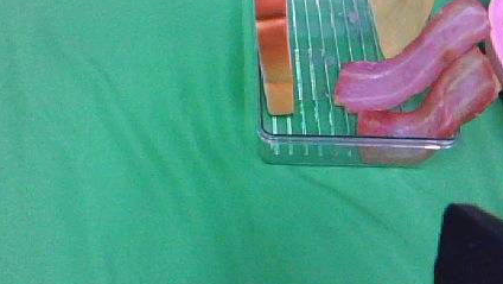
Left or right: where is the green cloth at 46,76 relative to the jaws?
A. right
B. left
B.
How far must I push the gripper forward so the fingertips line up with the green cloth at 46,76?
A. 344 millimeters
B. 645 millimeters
A.
